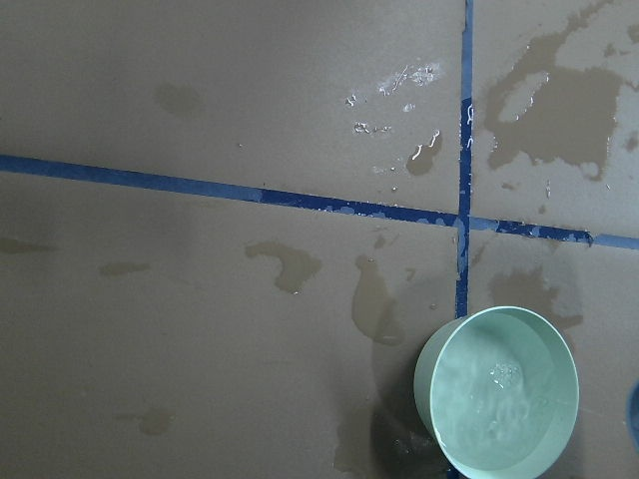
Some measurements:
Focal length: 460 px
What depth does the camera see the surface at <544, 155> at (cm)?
Estimated at 39.4cm.
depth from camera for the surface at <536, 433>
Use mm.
Around 340mm.
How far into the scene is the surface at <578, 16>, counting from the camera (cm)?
I'd estimate 41.9cm.
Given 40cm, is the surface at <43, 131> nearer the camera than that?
yes
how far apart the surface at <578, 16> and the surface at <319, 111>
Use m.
Looks like 0.271m.
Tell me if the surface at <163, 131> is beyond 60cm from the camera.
no
